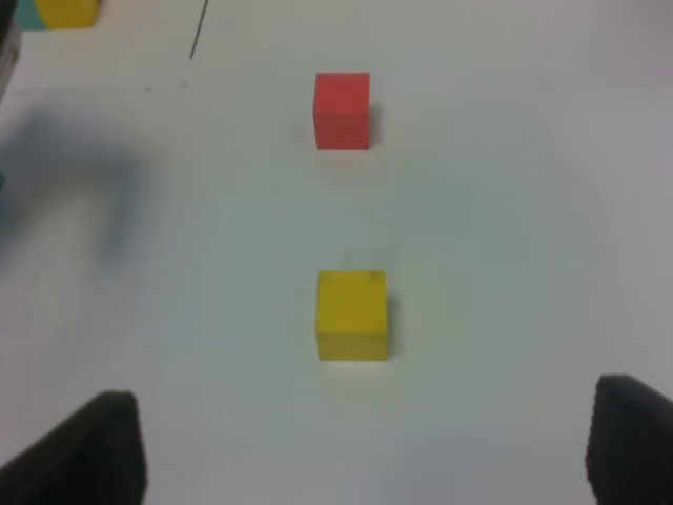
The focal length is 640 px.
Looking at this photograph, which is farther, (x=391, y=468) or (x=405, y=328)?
(x=405, y=328)

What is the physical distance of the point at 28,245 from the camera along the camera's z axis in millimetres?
437

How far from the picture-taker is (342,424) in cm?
35.6

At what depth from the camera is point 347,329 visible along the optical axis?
348 millimetres

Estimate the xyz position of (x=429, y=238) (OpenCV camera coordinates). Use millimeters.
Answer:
(61, -10, 430)

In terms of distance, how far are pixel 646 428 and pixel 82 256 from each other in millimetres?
397

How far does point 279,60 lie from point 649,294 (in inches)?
13.40

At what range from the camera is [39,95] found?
52.8cm

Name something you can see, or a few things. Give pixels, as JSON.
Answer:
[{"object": "template", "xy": [62, 12]}]

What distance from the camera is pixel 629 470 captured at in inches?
4.15

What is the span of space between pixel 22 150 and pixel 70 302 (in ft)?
0.499

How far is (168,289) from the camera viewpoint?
0.412 m

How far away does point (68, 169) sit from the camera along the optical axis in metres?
0.477

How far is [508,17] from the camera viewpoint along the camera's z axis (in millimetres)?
571

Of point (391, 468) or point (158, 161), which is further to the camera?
point (158, 161)

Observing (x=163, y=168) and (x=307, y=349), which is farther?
(x=163, y=168)

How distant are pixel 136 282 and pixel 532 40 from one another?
38.2 cm

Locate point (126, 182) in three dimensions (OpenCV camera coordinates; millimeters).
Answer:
(-154, -52, 468)
